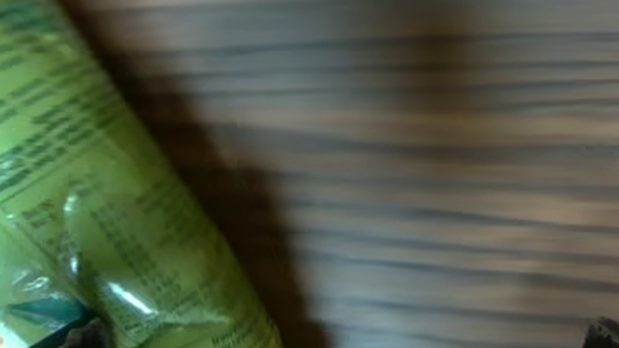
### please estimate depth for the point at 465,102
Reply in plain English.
The range from the camera to the point at 465,102 is 0.113 metres.

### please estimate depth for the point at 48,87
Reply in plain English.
The range from the camera to the point at 48,87 is 0.097 metres.

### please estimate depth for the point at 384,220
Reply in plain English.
The range from the camera to the point at 384,220 is 0.123 metres.

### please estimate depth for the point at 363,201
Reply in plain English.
The range from the camera to the point at 363,201 is 0.122 metres.

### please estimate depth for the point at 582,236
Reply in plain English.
The range from the camera to the point at 582,236 is 0.119 metres.

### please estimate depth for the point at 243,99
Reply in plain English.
The range from the camera to the point at 243,99 is 0.118 metres.

